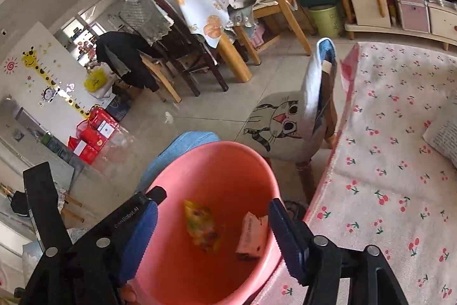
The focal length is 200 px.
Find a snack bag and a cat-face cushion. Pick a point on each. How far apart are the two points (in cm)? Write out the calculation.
Snack bag: at (202, 227), depth ≈ 29.0 cm
Cat-face cushion: at (280, 127), depth ≈ 52.9 cm
Difference in the image plane ≈ 27.8 cm
Depth difference = 52.9 - 29.0 = 23.9 cm
Total distance = sqrt(difference in the image plane^2 + depth difference^2) = sqrt(27.8^2 + 23.9^2) = 36.7 cm
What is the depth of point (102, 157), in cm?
227.7
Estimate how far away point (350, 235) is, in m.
0.141
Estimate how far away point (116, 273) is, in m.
0.054
